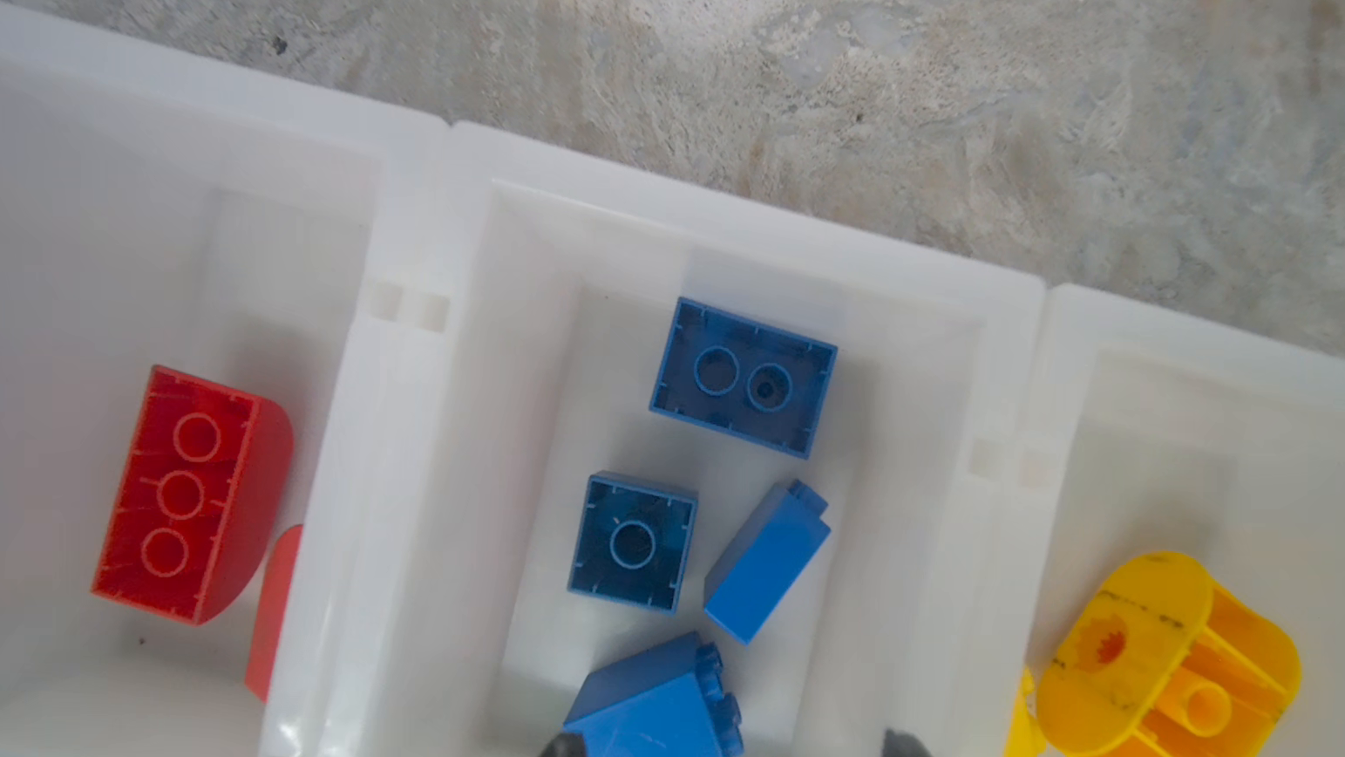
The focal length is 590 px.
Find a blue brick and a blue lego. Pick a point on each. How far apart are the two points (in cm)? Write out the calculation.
Blue brick: pixel (769, 554), depth ≈ 16.0 cm
Blue lego: pixel (745, 376), depth ≈ 17.2 cm
Offset across the image ≈ 4.7 cm
Depth offset = 17.2 - 16.0 = 1.2 cm
Total distance = sqrt(offset across the image^2 + depth offset^2) = sqrt(4.7^2 + 1.2^2) = 4.9 cm
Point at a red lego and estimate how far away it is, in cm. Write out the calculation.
Location: (205, 473)
Edges: (166, 616), (229, 388)
Size in pixels = sqrt((229 - 166)^2 + (616 - 388)^2) = 237 px
Real size ≈ 6.4 cm
Distance from the camera = focal length * real size / size in pixels = 590 * 6.4 / 237 = 15.9 cm
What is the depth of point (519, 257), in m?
0.13
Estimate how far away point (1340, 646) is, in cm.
14.9
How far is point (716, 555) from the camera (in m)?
0.19
